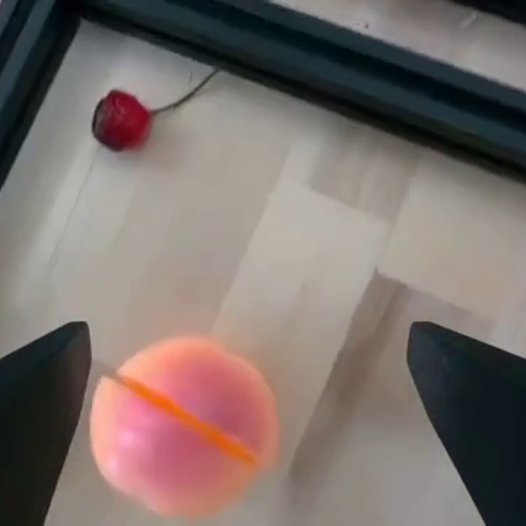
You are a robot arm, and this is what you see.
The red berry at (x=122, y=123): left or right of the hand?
left
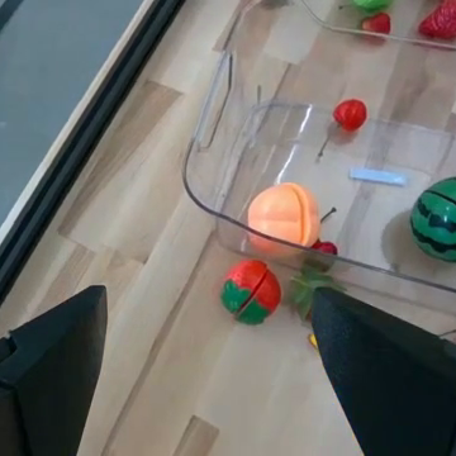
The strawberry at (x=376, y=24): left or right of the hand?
right
